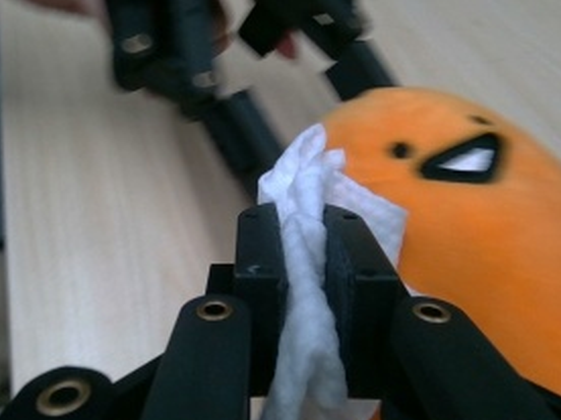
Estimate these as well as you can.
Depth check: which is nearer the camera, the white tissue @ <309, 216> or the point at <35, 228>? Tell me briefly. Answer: Should be the white tissue @ <309, 216>.
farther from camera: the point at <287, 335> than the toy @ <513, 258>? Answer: no
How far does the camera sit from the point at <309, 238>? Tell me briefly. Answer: 9.4 centimetres from the camera.
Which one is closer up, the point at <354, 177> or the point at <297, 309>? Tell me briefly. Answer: That's the point at <297, 309>.
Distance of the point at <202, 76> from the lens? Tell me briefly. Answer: I'd say 12.9 centimetres.
